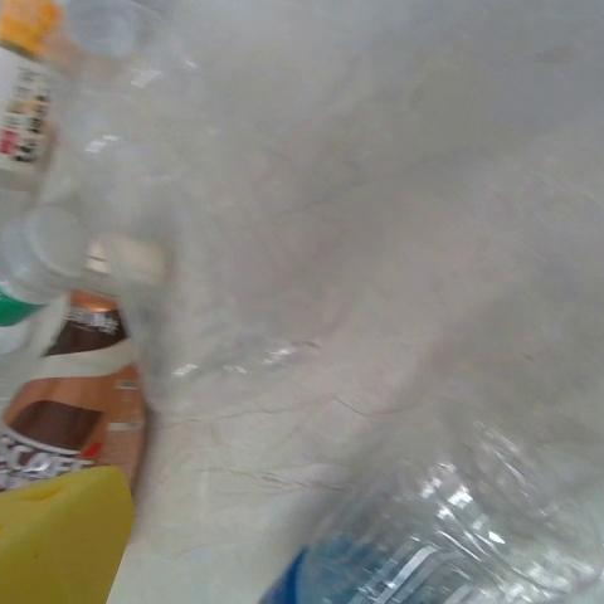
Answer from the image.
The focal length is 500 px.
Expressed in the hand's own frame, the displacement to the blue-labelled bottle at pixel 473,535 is 4cm to the right, 8cm down and 6cm forward.
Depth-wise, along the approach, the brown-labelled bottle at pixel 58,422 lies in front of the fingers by 9cm.
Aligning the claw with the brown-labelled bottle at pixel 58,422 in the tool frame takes 13cm to the left and 6cm down.
